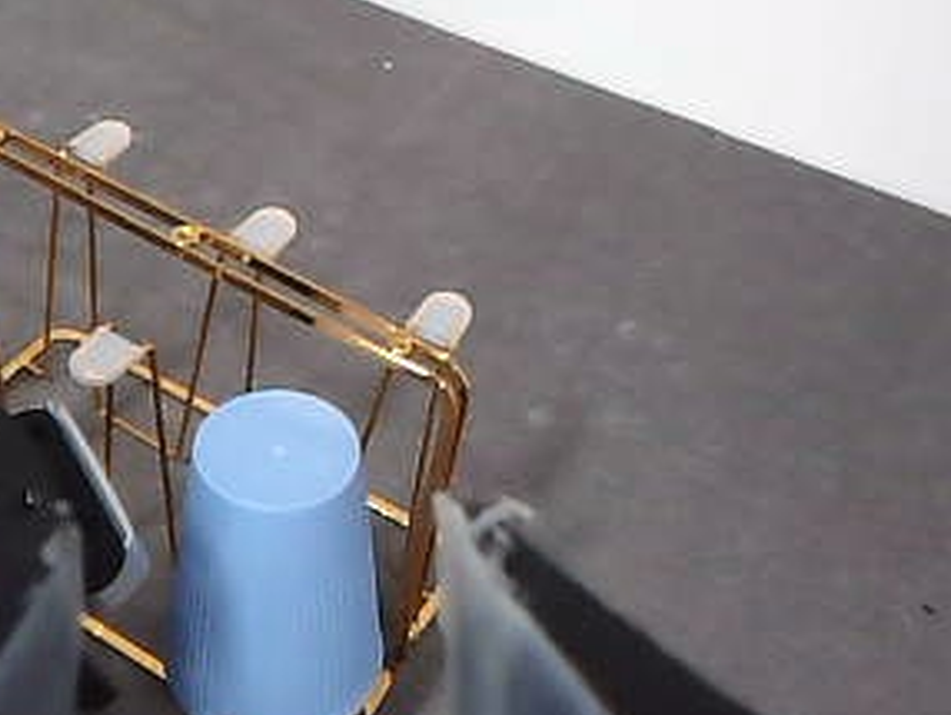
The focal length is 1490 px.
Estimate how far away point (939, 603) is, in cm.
65.8
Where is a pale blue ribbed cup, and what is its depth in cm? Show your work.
Position in the image: (274, 656)
Edge pixels: (181, 567), (374, 567)
Size in the image = 374 − 181 = 193 px
Real size ≈ 6.7 cm
Distance from the camera = focal length × real size ÷ size in the image = 1490 × 6.7 ÷ 193 = 51.7 cm
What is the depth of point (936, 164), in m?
0.850
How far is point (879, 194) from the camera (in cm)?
86.9
